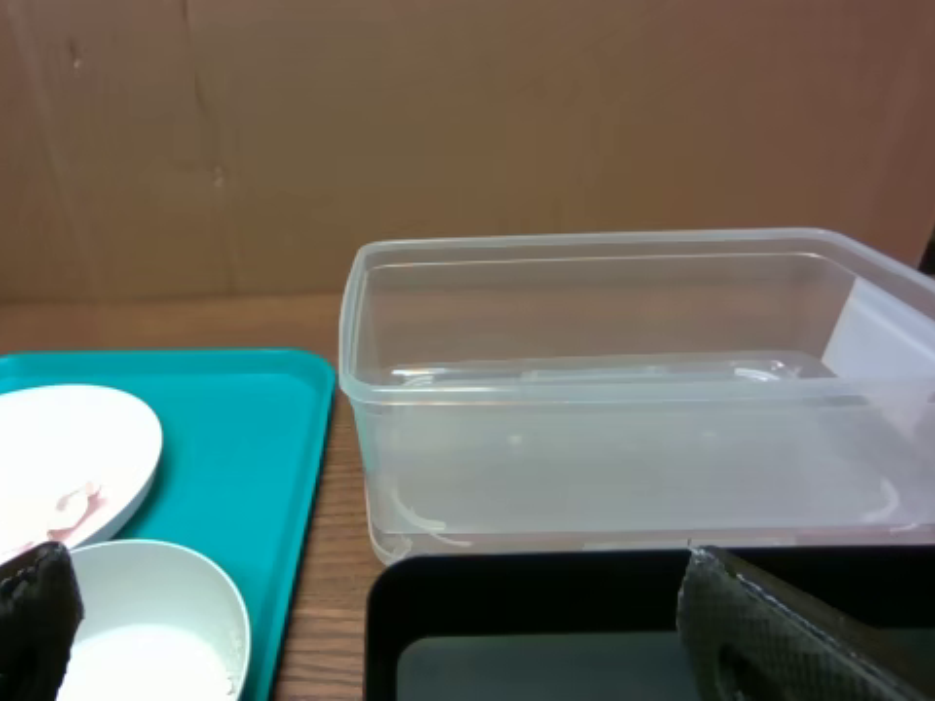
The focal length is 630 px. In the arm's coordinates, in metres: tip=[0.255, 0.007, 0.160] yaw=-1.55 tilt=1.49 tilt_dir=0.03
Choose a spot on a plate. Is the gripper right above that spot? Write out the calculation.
Plate: at (55, 437)
Spot straight below the gripper: below the picture
Offset right in the picture ≈ -0.222 m
Offset up in the picture ≈ 0.267 m
Picture right, in the arm's axes = (cos(yaw), sin(yaw)) = (cos(-1.55), sin(-1.55)) = (0.021, -1.000)
Picture up, in the arm's axes = (-sin(yaw), cos(yaw)) = (1.000, 0.021)
Move = offset right · picture right + offset up · picture up = -0.222 · (0.021, -1.000) + 0.267 · (1.000, 0.021) = (0.262, 0.228) m
Target = tip + move = (0.255, 0.007) + (0.262, 0.228) = (0.517, 0.235) m
Length of the move = √(0.262² + 0.228²) = 0.347 m
Lined up (within 0.02 m)? 0.347 ≥ 0.02, so no
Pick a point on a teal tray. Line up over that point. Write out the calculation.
Teal tray: at (236, 400)
Spot straight below the gripper: below the picture
Offset right in the picture ≈ -0.112 m
Offset up in the picture ≈ 0.315 m
Picture right, in the arm's axes = (cos(yaw), sin(yaw)) = (cos(-1.55), sin(-1.55)) = (0.021, -1.000)
Picture up, in the arm's axes = (-sin(yaw), cos(yaw)) = (1.000, 0.021)
Move = offset right · picture right + offset up · picture up = -0.112 · (0.021, -1.000) + 0.315 · (1.000, 0.021) = (0.313, 0.119) m
Target = tip + move = (0.255, 0.007) + (0.313, 0.119) = (0.568, 0.126) m
Length of the move = √(0.313² + 0.119²) = 0.335 m
Lined up before moving (within 0.02 m)? 0.335 ≥ 0.02, so no
